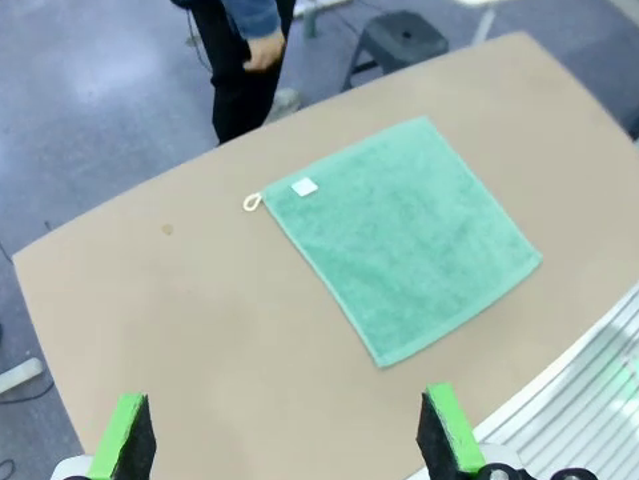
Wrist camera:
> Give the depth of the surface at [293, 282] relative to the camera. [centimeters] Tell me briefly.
From the lens, the surface at [293, 282] is about 71.1 centimeters away.
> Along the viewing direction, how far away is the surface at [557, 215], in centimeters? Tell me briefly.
Seen from the camera, the surface at [557, 215] lies at a depth of 80.3 centimeters.
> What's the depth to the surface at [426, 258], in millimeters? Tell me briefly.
Along the camera's viewing axis, the surface at [426, 258] is 743 millimeters out.
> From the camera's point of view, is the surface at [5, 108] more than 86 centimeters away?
Yes.
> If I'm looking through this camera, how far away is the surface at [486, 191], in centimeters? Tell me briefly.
Along the camera's viewing axis, the surface at [486, 191] is 81.0 centimeters out.
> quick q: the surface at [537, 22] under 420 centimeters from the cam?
Yes.
